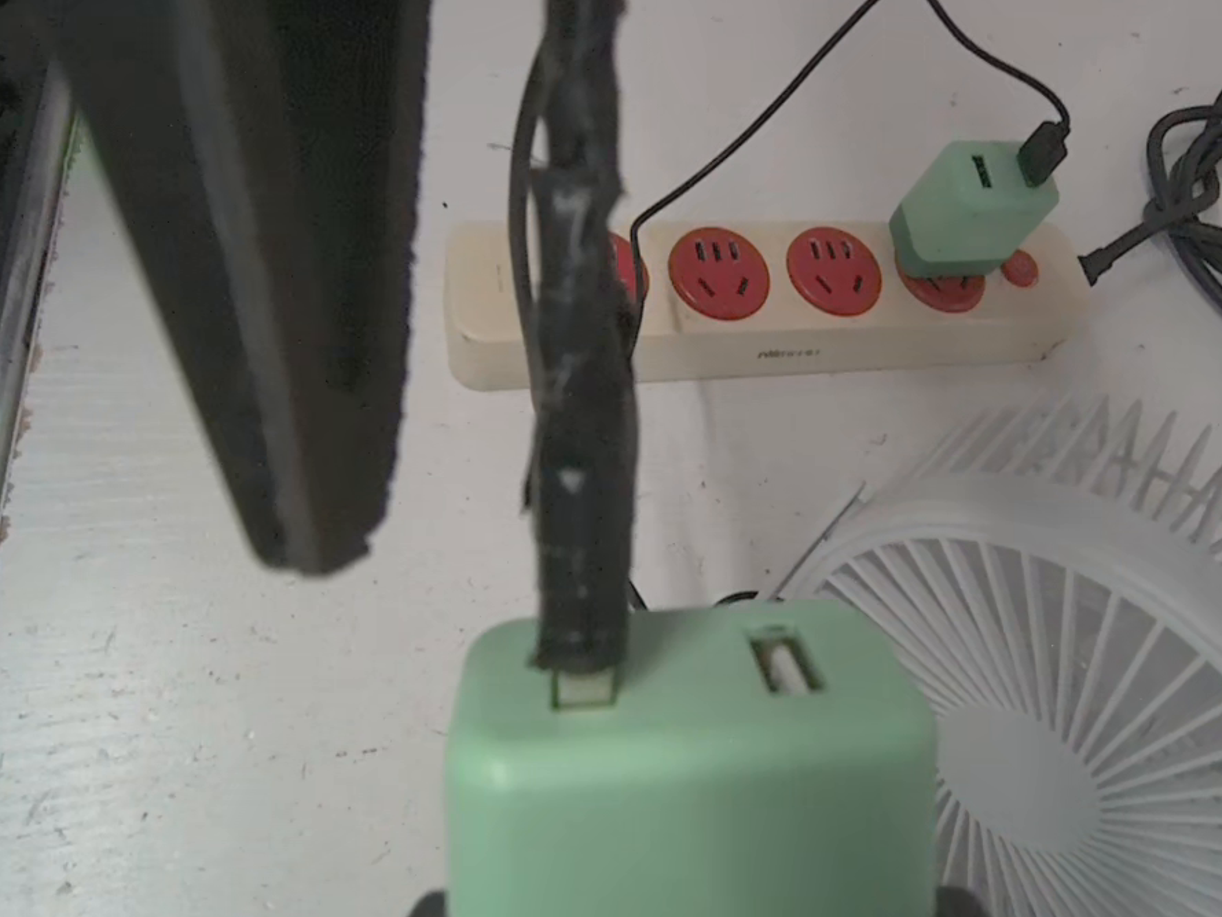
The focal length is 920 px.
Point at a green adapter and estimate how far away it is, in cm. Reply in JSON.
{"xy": [689, 842], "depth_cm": 6.7}
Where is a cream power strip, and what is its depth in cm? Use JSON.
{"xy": [771, 297], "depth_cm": 32.3}
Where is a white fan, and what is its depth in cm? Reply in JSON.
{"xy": [1119, 612], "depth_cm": 17.1}
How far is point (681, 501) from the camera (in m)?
0.312
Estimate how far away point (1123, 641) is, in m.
0.176
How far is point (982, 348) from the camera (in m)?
0.363
